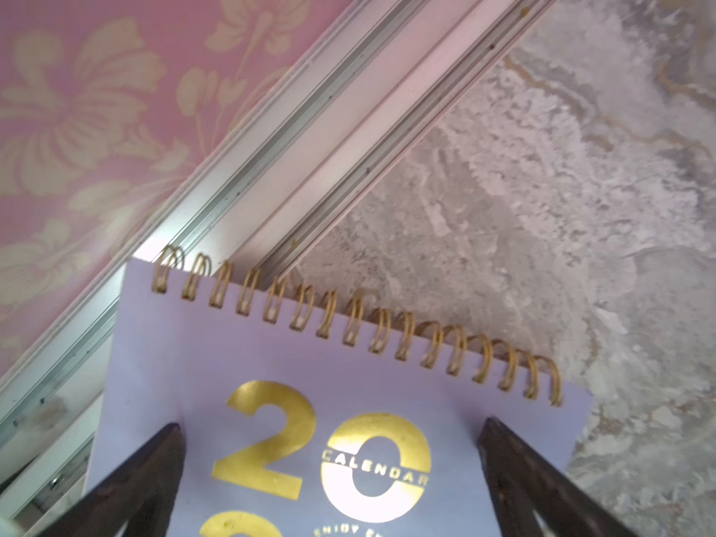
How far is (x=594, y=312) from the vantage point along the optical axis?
0.374ft

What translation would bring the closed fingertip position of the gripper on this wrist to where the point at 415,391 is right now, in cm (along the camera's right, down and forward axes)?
(2.6, -1.3, 0.1)

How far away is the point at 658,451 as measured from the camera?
0.123 metres

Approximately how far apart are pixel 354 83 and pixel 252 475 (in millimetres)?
154

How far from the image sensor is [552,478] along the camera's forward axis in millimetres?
73

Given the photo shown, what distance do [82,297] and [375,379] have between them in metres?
0.150

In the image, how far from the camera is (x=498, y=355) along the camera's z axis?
11.1cm

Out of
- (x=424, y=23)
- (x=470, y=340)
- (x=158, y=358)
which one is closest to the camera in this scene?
(x=158, y=358)

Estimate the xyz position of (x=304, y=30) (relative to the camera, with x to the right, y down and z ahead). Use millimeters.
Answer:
(-22, -92, 121)

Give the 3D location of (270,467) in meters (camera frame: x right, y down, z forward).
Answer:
(-0.028, 0.059, 0.093)

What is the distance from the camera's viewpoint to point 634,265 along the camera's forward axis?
0.113m

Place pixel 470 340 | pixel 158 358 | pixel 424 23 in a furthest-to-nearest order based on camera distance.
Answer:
pixel 424 23 → pixel 470 340 → pixel 158 358

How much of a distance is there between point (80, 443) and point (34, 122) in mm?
125

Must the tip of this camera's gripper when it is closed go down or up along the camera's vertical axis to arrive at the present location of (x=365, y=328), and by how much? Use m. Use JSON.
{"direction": "up", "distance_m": 0.032}

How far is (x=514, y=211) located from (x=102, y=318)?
0.625ft

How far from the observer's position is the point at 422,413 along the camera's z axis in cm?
9.8

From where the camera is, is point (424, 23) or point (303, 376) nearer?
point (303, 376)

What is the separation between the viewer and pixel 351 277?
0.103 m

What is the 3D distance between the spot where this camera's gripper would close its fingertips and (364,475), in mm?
16

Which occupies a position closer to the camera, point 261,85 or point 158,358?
point 158,358

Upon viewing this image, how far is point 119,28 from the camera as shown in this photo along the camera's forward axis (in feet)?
0.204

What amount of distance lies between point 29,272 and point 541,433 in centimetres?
18.0

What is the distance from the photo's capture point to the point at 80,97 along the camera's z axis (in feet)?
0.217

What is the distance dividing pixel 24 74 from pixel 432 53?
12.0cm

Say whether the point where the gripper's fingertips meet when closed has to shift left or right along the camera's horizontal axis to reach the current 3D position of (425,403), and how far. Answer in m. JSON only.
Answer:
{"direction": "right", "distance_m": 0.029}

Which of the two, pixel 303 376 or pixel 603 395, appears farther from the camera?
pixel 603 395

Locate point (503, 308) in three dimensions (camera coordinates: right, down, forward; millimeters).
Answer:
(50, 13, 110)
